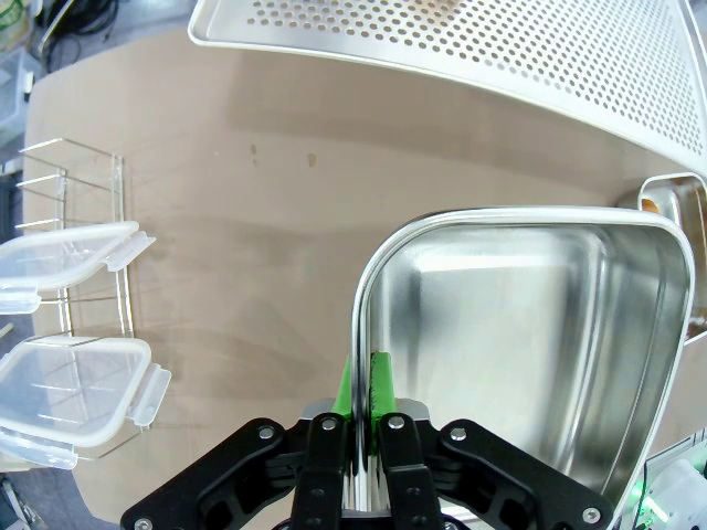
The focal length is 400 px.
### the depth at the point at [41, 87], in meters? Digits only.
0.37

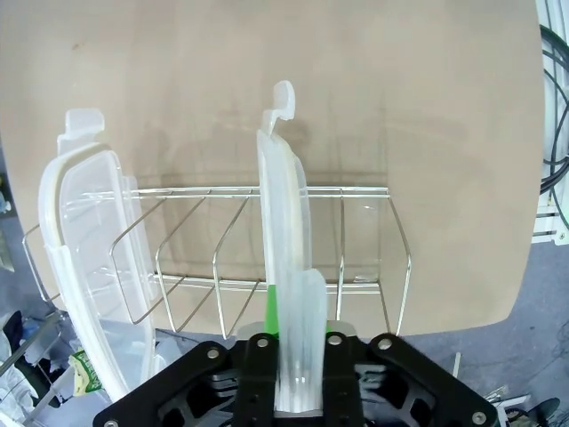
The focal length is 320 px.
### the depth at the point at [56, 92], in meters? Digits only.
0.25

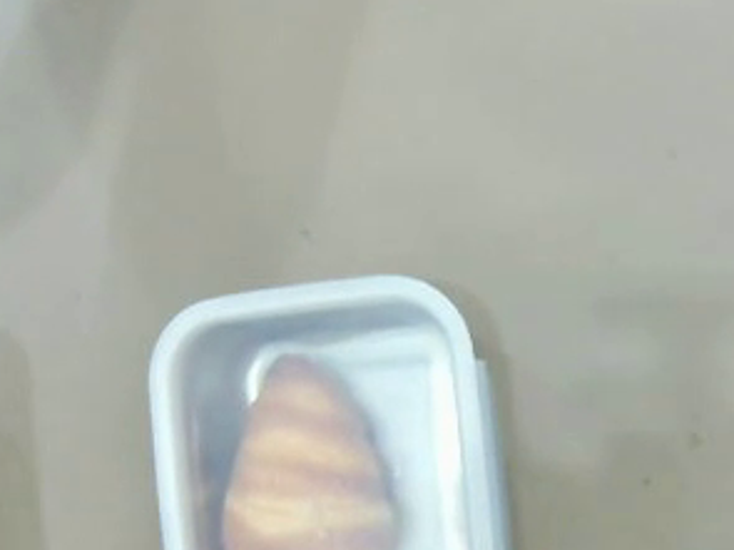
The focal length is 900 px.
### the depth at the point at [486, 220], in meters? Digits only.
0.39

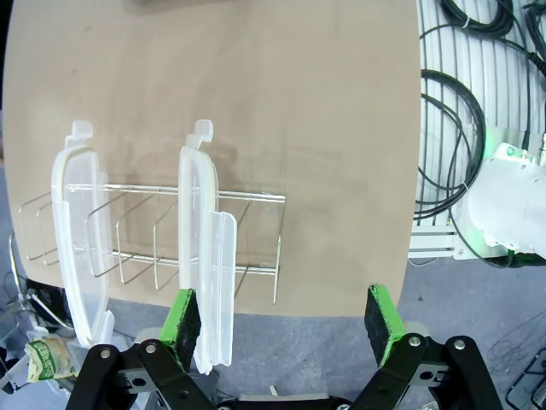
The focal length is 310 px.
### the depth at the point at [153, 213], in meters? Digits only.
0.36

